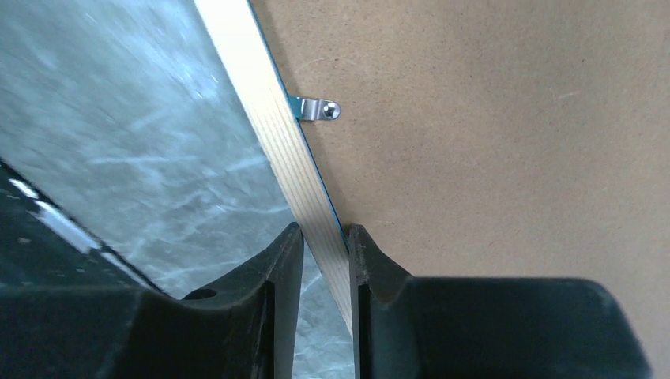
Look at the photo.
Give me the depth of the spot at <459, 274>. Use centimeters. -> 19.4 centimetres
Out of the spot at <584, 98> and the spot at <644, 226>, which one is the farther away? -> The spot at <644, 226>
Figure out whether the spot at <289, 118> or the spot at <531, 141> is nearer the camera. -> The spot at <289, 118>
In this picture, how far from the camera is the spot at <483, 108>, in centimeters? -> 15.5 centimetres
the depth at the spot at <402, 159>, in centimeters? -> 16.3 centimetres
